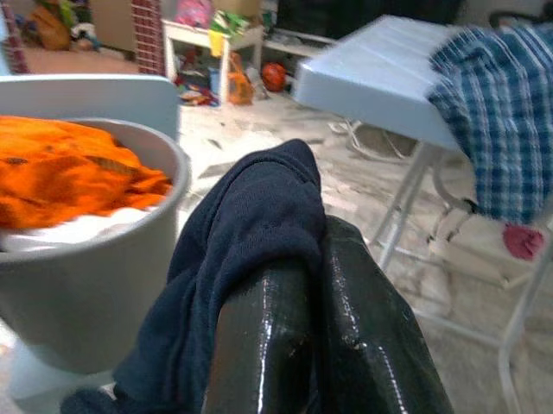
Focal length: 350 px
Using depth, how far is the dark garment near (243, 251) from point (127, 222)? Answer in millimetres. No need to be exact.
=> 391mm
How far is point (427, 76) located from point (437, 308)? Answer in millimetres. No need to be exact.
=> 893mm
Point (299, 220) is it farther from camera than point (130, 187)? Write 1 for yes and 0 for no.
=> 0
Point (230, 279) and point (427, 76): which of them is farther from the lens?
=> point (427, 76)
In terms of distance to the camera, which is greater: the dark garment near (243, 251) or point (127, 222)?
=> point (127, 222)
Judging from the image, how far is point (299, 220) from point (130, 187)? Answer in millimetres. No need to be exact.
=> 466mm
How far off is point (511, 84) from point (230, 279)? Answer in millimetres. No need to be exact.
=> 385mm
